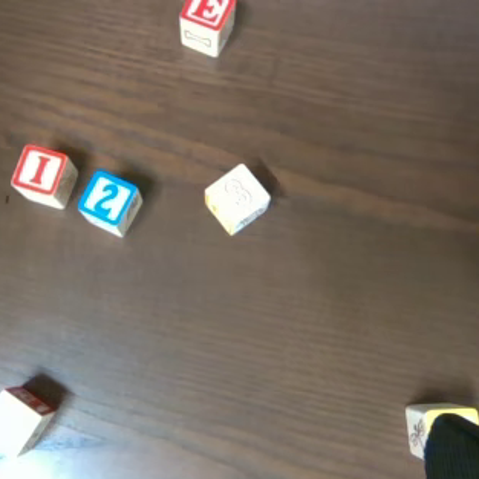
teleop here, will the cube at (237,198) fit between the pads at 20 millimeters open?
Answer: Nope.
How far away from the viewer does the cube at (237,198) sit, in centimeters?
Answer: Approximately 31.2 centimeters.
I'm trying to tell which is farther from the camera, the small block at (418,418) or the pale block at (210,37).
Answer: The pale block.
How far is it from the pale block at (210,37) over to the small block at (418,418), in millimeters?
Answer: Approximately 280 millimeters.
